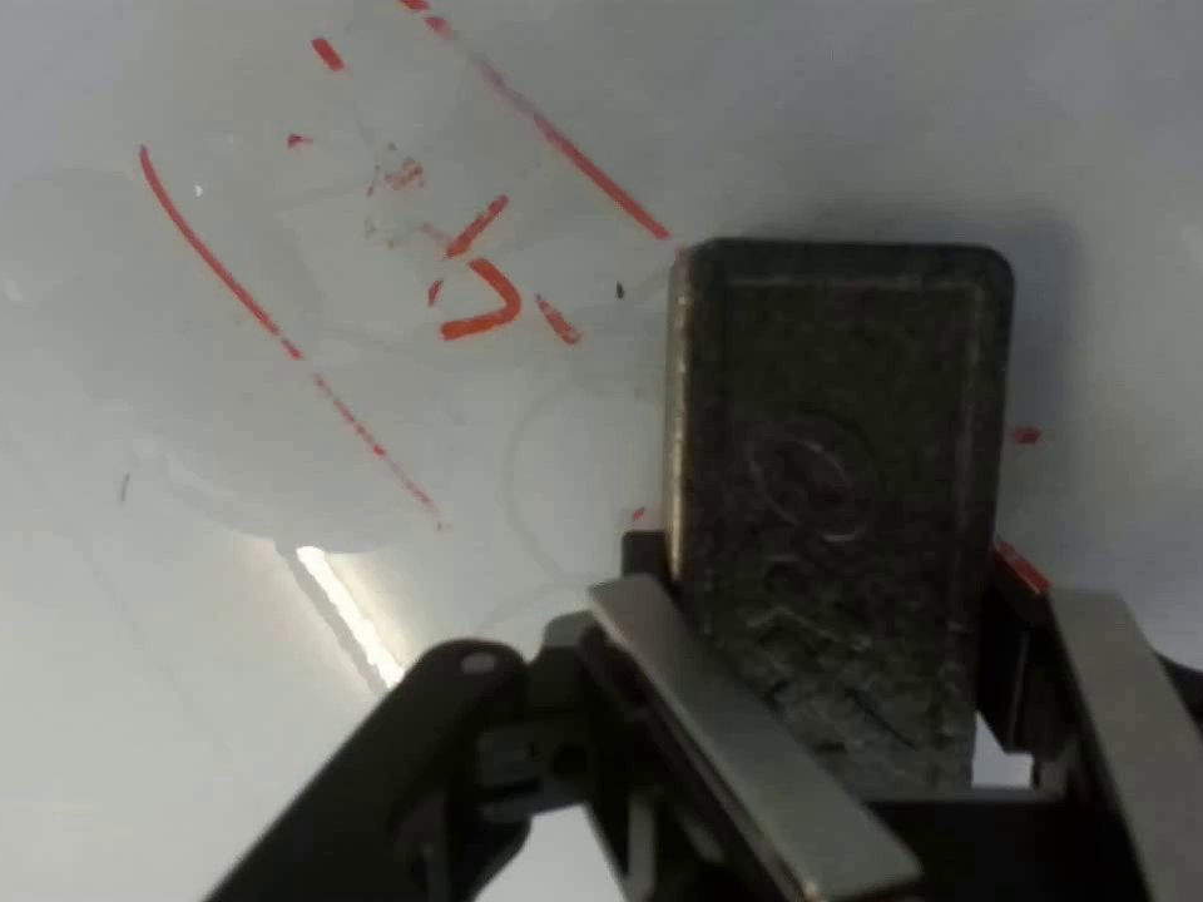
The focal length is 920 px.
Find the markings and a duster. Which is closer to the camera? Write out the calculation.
Markings: pixel (509, 301), depth ≈ 18.1 cm
Duster: pixel (841, 377), depth ≈ 13.5 cm
Depths: 13.5 < 18.1
Closer to the camera: duster
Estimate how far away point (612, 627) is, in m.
0.12
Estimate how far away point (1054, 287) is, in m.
0.16
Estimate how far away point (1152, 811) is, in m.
0.08
